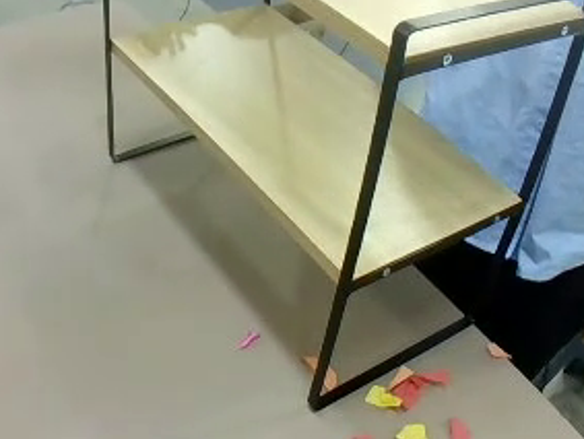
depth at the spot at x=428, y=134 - 67.8cm.
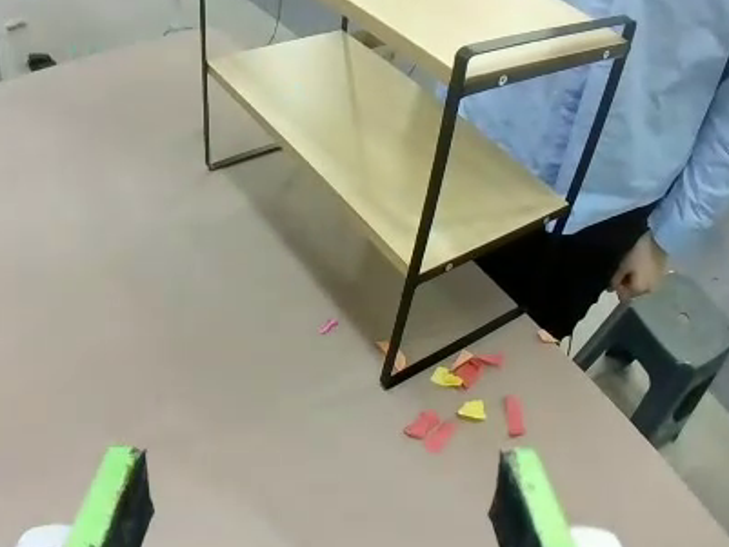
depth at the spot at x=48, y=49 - 266.2cm.
